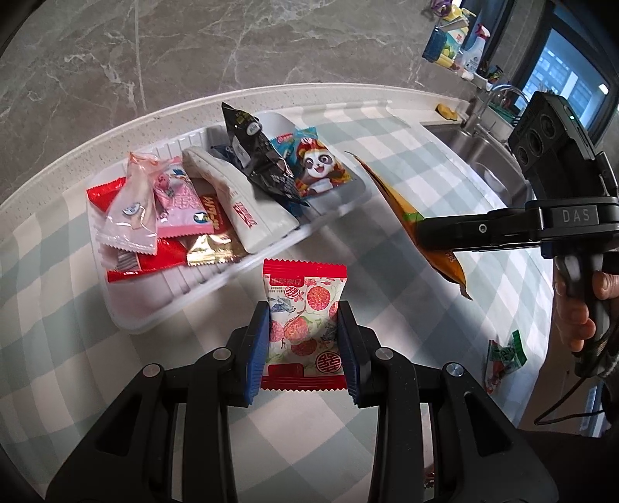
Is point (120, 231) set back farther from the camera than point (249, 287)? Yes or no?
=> no
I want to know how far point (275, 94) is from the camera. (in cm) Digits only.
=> 30.1
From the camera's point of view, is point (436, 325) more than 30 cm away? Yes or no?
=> no
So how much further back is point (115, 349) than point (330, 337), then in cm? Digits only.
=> 2.7
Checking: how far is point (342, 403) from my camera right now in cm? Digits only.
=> 15.9
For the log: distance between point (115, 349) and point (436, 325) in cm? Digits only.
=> 30.1
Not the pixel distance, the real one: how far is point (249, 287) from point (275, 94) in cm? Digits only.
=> 28.3
